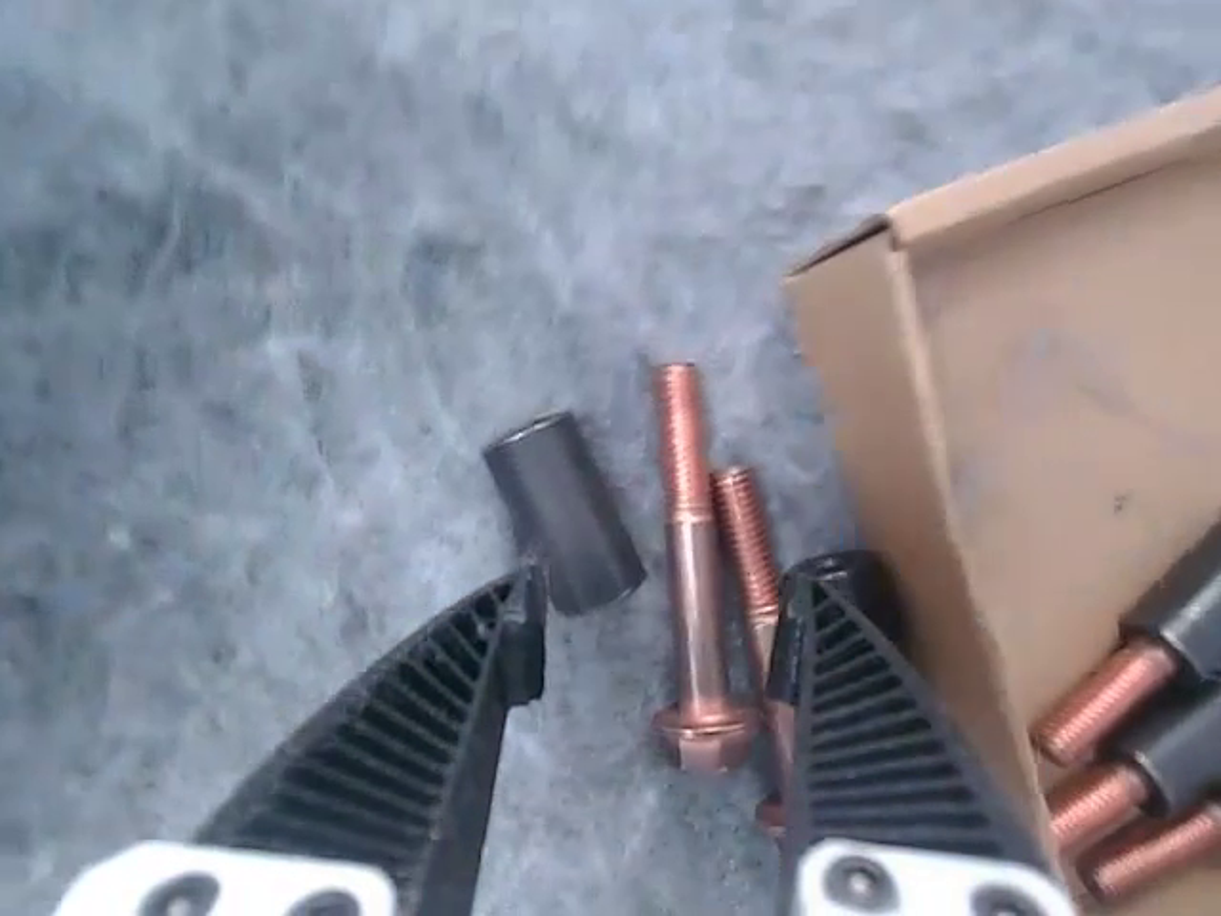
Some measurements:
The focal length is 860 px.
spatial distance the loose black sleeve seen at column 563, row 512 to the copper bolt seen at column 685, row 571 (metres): 0.03
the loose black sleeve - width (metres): 0.02
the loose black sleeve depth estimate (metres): 0.15
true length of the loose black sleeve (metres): 0.04
